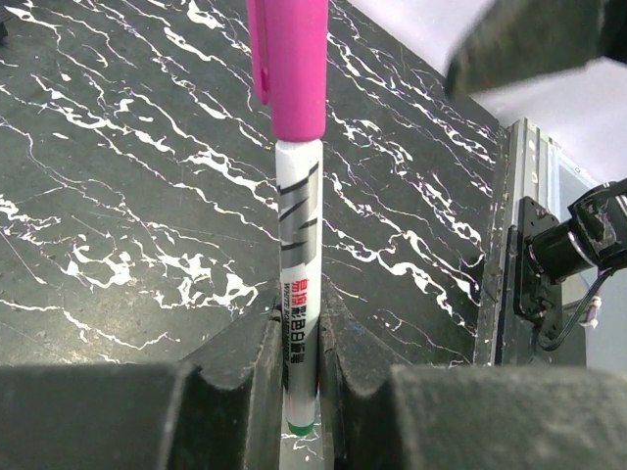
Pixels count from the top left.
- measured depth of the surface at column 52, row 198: 11.4 inches
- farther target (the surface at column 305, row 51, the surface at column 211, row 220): the surface at column 211, row 220
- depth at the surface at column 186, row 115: 15.0 inches
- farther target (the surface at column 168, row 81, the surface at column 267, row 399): the surface at column 168, row 81
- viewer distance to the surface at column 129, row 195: 12.6 inches
